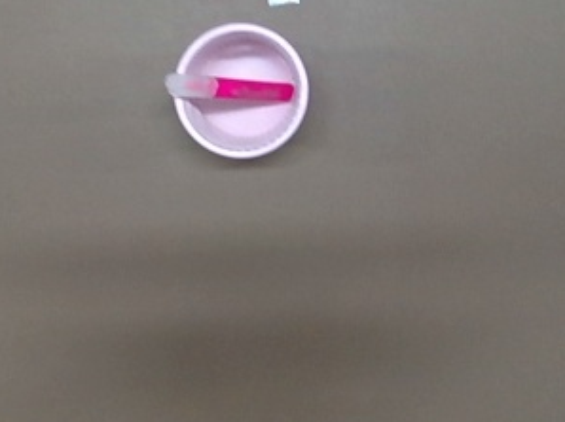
Operator: Estimate the camera's range to the spot at pixel <42, 135>. (Unit: millimetres) Tell me briefly.
Robot: Approximately 584 mm.
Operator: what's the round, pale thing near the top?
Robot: It looks like a small light pink bowl or cup seen from above.
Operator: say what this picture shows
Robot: A pale pink round container with a bright pink, marker-like stick lying across it, on a plain grey-brown surface.
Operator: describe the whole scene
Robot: A plain grey-brown surface fills most of the view, with darker shadowy bands toward the bottom. Near the top is a light pink round container holding a bright pink stick with a whitish, translucent end that pokes over the rim. A bit of something pale is cut off at the top edge.
Operator: Depth reading at the pink marker seen at <249, 91> in millimetres? Tell me briefly.
Robot: Roughly 527 mm.
Operator: Estimate how far from the lens the spot at pixel <410, 152> is. (Unit: millimetres) Tell me briefly.
Robot: Roughly 596 mm from the viewpoint.
Operator: I want to know how far the spot at pixel <12, 40> is from the camera. (Unit: millimetres) Tell me briefly.
Robot: Maybe 570 mm.
